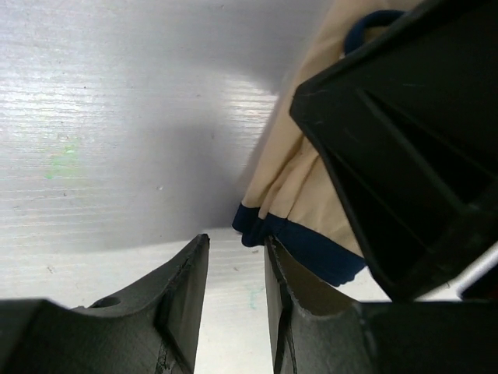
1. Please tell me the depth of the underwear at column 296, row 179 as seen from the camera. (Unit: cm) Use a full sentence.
Looking through the camera, the underwear at column 296, row 179 is about 13.9 centimeters away.
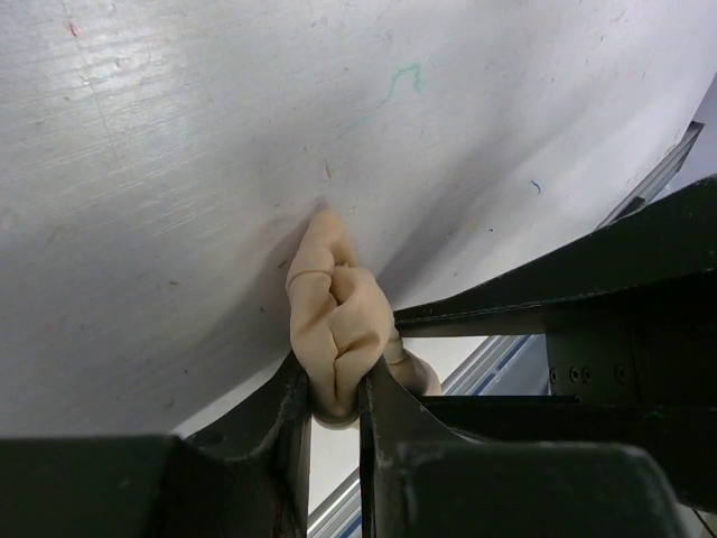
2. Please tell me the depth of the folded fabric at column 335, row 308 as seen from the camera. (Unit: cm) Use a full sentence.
Looking through the camera, the folded fabric at column 335, row 308 is about 11.2 centimeters away.
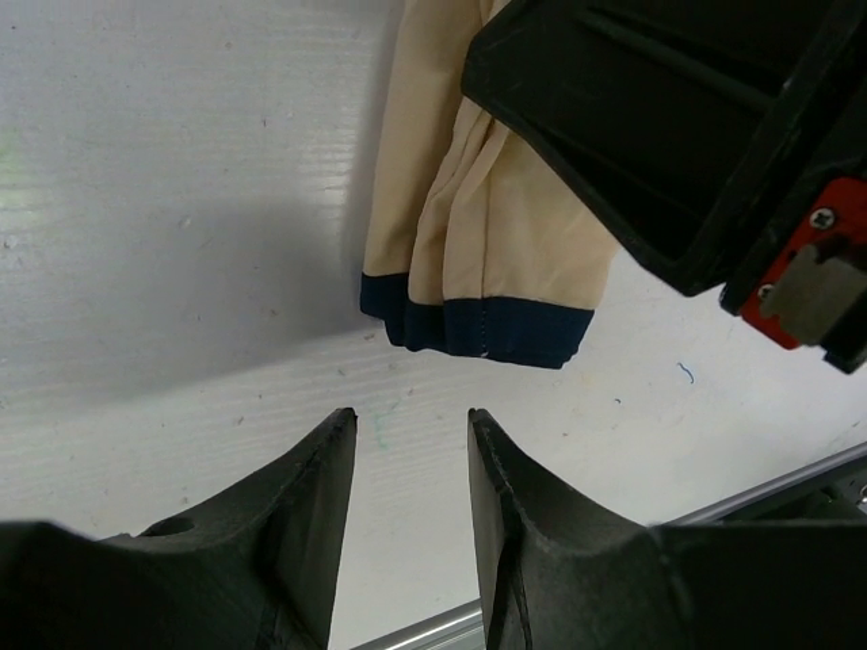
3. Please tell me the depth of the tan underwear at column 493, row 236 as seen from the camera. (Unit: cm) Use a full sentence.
Looking through the camera, the tan underwear at column 493, row 236 is about 14.0 centimeters away.
